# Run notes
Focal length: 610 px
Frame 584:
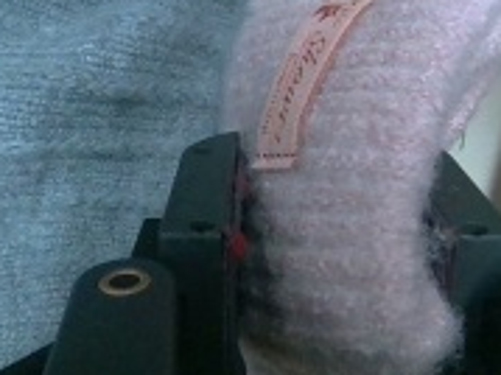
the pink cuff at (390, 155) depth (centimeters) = 9
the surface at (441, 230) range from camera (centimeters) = 8
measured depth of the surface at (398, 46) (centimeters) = 9
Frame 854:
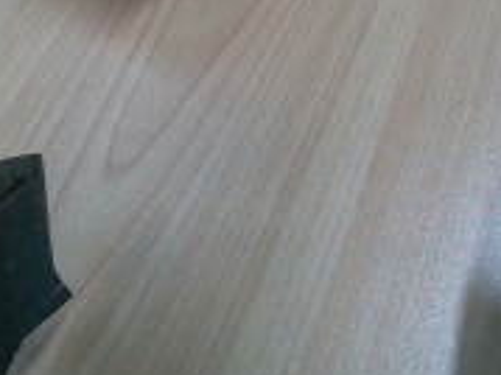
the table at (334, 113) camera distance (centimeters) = 13
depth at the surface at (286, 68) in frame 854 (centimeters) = 13
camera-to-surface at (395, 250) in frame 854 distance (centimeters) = 11
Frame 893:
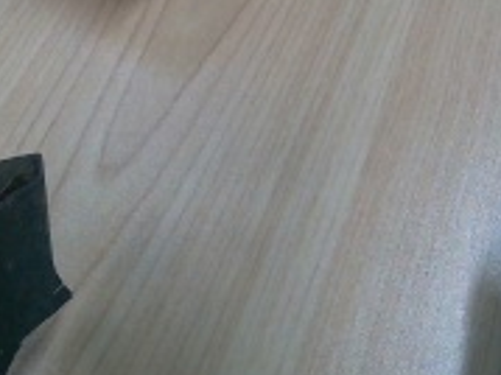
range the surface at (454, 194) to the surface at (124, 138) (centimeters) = 7
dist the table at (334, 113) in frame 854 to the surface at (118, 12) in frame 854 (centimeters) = 6
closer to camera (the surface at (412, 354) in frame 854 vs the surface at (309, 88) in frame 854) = surface at (412, 354) in frame 854
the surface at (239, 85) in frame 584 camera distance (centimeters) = 12
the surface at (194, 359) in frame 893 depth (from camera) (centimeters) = 10
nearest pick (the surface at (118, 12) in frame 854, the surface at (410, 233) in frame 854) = surface at (410, 233) in frame 854
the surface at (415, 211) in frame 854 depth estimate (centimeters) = 12
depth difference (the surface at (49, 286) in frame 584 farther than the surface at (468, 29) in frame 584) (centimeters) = 3
